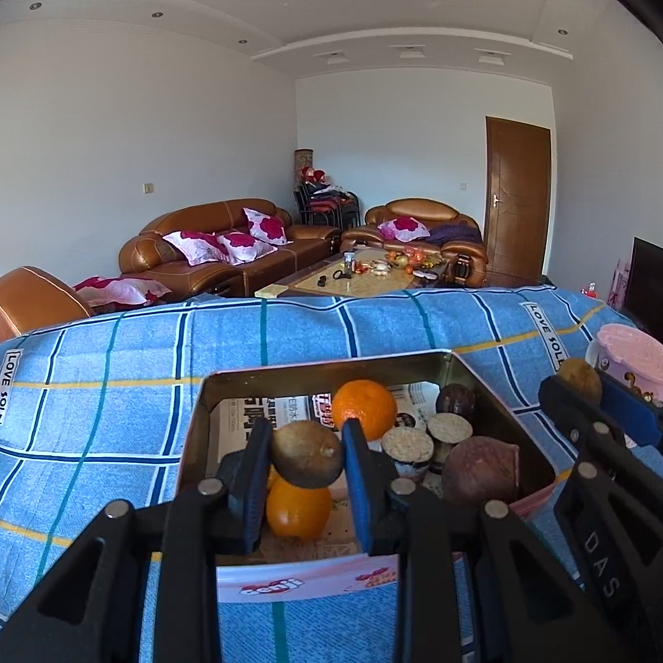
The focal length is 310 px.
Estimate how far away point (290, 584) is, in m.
0.105
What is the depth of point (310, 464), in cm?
10.0
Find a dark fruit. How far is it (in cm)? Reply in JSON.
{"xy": [305, 452], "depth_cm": 10.2}
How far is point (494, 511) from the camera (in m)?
0.062
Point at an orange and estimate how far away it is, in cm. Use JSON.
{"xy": [367, 401], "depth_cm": 20.6}
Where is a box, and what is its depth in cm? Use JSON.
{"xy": [328, 567], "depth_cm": 10.0}
